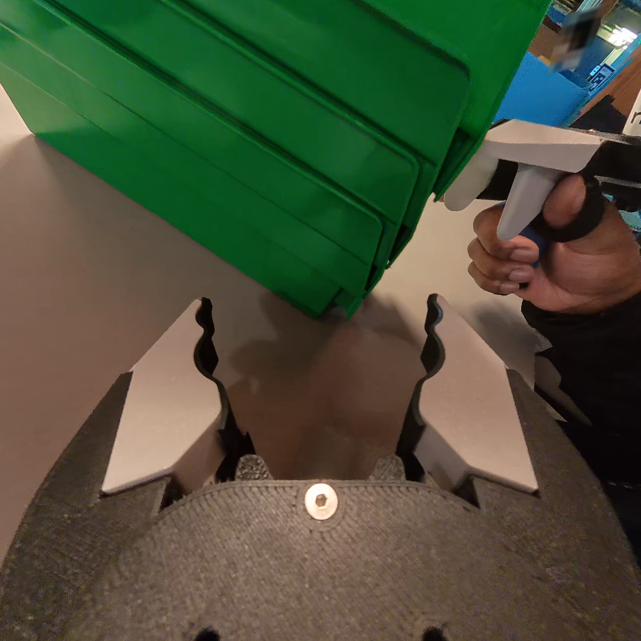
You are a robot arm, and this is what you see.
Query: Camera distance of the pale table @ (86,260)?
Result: approx. 17.0 cm
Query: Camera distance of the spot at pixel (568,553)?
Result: approx. 4.7 cm
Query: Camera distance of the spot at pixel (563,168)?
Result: approx. 13.7 cm
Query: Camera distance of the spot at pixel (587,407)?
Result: approx. 24.7 cm
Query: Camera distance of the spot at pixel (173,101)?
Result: approx. 12.5 cm
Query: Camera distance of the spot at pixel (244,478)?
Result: approx. 5.7 cm
